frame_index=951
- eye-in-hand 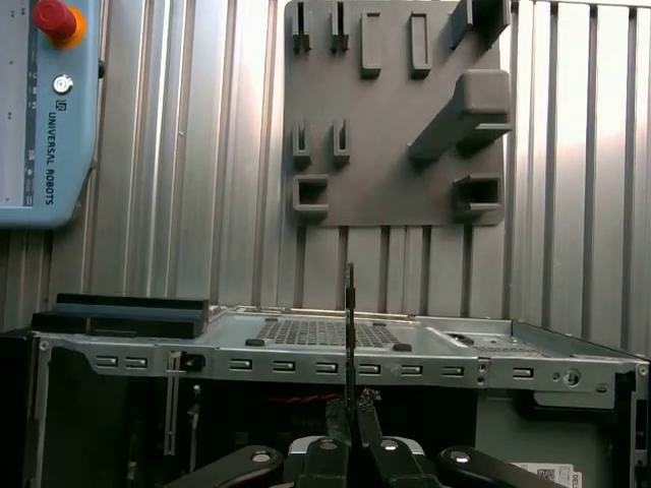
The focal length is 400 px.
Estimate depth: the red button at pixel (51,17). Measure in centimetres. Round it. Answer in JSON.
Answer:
{"result_cm": 32}
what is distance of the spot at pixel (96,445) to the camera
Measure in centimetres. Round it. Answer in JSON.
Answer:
{"result_cm": 31}
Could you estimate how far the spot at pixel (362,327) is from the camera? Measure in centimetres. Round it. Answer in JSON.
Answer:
{"result_cm": 30}
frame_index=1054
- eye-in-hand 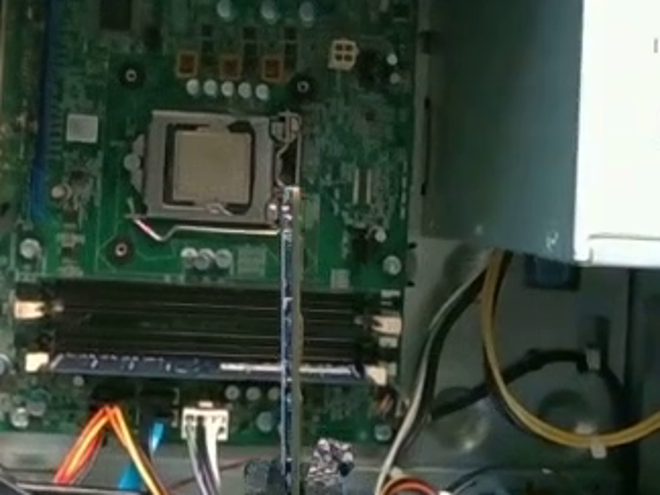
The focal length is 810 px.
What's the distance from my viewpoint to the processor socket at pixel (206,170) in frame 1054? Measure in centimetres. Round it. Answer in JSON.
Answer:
{"result_cm": 34}
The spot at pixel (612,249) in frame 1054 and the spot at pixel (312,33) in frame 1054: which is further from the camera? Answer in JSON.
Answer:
{"result": "spot at pixel (312,33) in frame 1054"}
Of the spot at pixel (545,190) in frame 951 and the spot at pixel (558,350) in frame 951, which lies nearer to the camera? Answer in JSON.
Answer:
{"result": "spot at pixel (558,350) in frame 951"}
